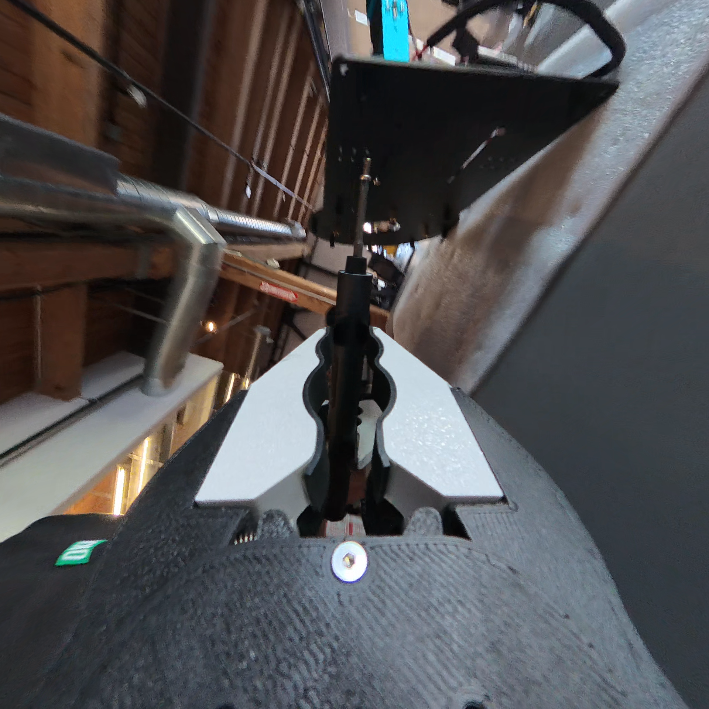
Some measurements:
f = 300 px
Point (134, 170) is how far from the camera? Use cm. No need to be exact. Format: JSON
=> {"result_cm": 288}
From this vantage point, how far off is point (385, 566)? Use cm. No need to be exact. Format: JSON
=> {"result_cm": 5}
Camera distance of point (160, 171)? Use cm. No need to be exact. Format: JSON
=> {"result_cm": 300}
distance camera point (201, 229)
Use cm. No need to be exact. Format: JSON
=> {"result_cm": 268}
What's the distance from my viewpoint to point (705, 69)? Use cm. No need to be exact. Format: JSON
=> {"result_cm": 9}
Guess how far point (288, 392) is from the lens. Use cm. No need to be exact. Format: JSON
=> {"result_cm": 9}
